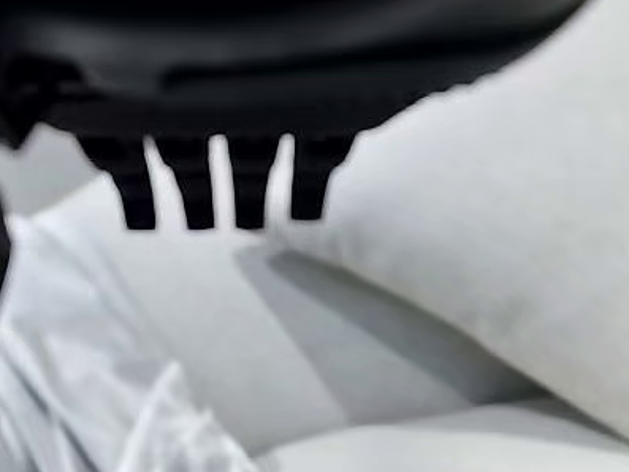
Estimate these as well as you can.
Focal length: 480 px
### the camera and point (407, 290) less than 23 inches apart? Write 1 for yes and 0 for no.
1

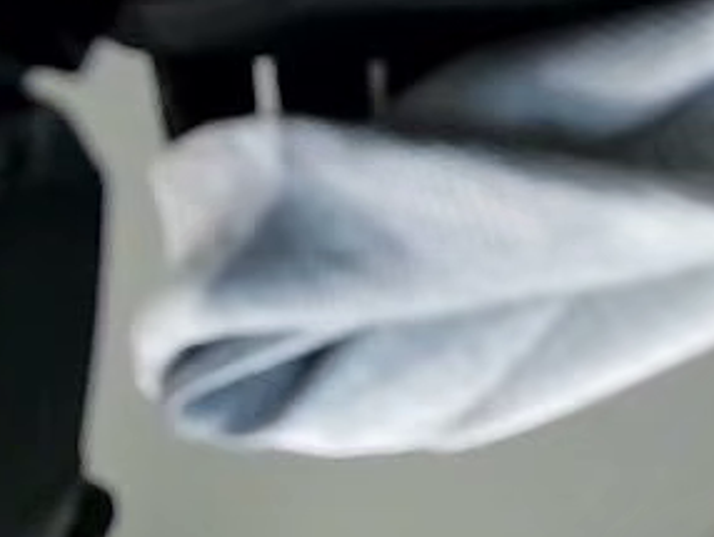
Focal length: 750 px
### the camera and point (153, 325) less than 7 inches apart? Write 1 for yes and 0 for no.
1

